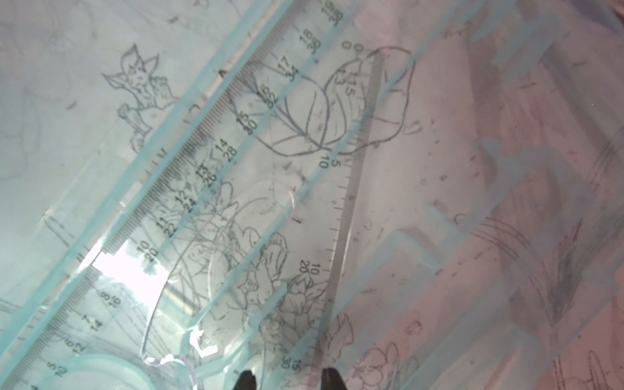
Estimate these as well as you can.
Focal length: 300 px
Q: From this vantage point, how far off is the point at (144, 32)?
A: Depth: 0.099 m.
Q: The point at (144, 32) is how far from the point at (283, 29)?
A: They're about 0.046 m apart.
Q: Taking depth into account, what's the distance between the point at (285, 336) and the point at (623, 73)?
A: Around 0.154 m.
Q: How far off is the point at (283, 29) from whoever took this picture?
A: That's 0.105 m.
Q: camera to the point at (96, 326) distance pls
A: About 0.103 m from the camera.
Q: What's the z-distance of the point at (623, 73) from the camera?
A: Depth: 0.123 m.
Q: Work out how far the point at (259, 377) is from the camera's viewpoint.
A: Close to 0.114 m.
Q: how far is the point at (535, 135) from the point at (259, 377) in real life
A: Roughly 0.134 m in a straight line.
